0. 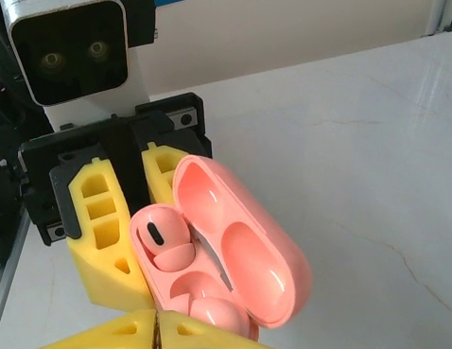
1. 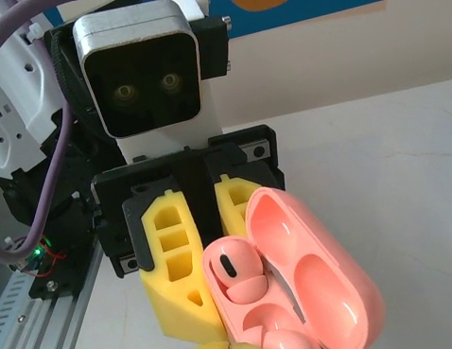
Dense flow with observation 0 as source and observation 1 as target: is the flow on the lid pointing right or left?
Right.
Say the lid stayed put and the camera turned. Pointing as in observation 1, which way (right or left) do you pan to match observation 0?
Right.
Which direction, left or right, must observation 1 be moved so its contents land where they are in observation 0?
Left.
